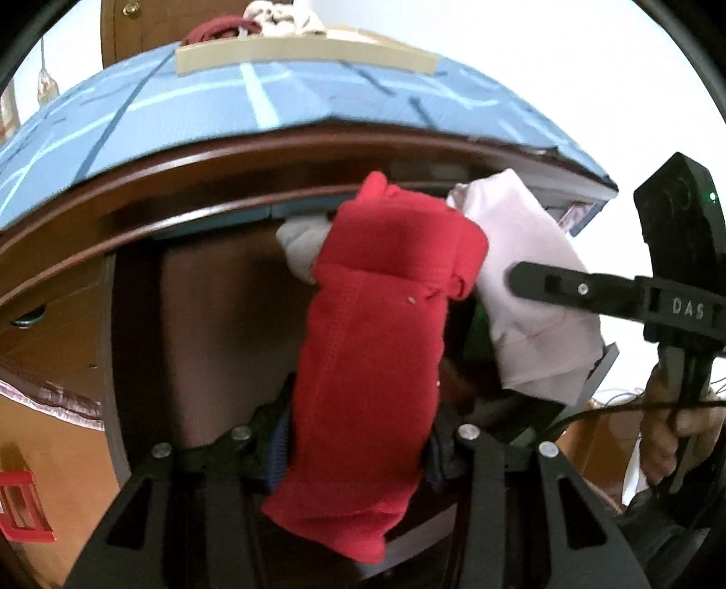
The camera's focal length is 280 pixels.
(1) The spot at (394, 445) — depth (meters)? Return JSON.
Solution: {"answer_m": 0.076}
(2) Depth to the spot at (390, 204), please. Measure in meters. Return JSON.
Solution: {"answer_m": 0.098}
(3) Depth of the spot at (309, 353) from the viewer (meters)? Return JSON.
Solution: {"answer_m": 0.090}
(4) Estimate how far from the lens the spot at (475, 195) is. Measure in meters. Return JSON.
Solution: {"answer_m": 0.161}
(5) what is distance of the spot at (293, 426) to the camera
Measure in meters. Return JSON.
Solution: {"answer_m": 0.084}
(6) How far does the spot at (475, 195) sit from the spot at (390, 204) (meters)? Return JSON.
Solution: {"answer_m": 0.099}
(7) Give the depth of the spot at (295, 337) relative to the camera. Measure in meters. Return JSON.
Solution: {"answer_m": 0.262}
